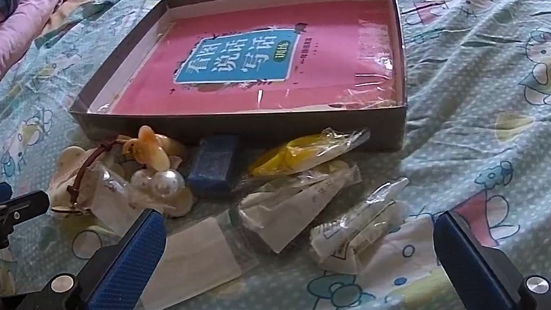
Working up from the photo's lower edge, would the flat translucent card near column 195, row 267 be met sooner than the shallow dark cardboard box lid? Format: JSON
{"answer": "yes"}
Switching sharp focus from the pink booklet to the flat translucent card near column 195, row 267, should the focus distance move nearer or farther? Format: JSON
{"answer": "nearer"}
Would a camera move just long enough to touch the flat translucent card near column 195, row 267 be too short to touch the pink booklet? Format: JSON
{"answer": "yes"}
